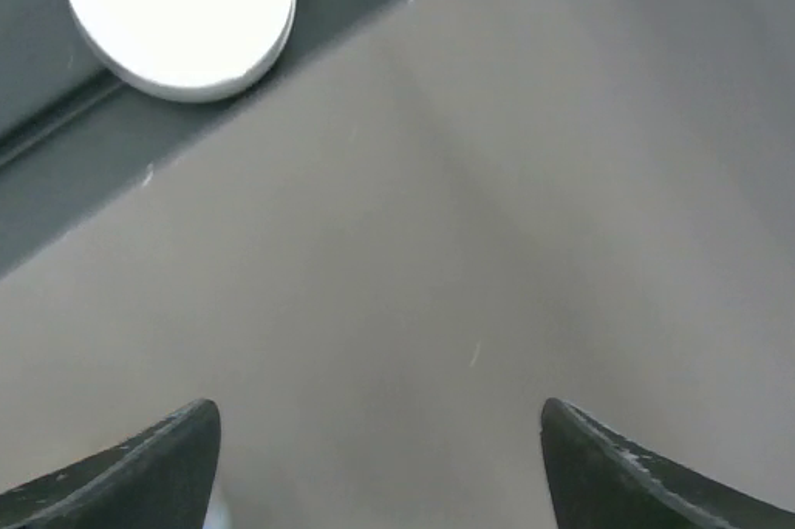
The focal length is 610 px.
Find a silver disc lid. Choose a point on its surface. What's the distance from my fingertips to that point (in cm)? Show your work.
Where the fingertips would meet: pixel (379, 421), depth ~ 14.9 cm
Silver disc lid: pixel (186, 31), depth ~ 22.9 cm
Ahead = object depth - fingertip depth = 22.9 - 14.9 = 8.0 cm
Right of the fingertips ~ -7.6 cm
Down from the fingertips ~ -13.8 cm
Distance = sqrt(ahead**2 + right**2 + down**2) = sqrt(8.0**2 + (-7.6)**2 + (-13.8)**2) = 17.7 cm
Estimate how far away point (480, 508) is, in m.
0.281
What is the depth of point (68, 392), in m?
0.237
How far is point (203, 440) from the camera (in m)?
0.137
